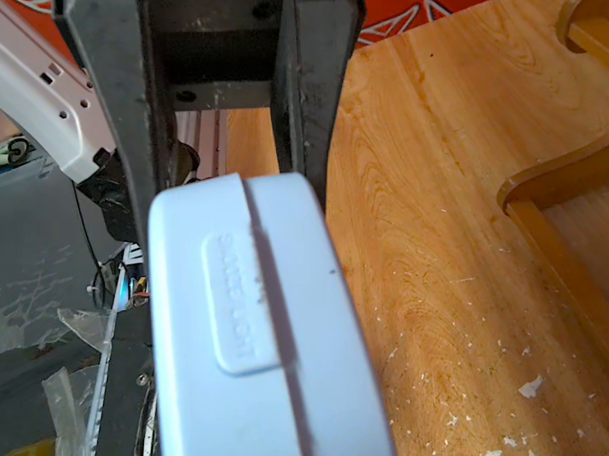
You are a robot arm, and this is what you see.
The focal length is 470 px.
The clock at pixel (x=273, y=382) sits 7.5cm from the camera.
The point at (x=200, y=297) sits 8.2cm from the camera.
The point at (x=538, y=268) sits 37.3cm from the camera.
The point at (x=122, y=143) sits 13.1cm from the camera.
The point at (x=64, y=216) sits 63.1cm from the camera.
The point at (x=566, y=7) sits 28.6cm from the camera.
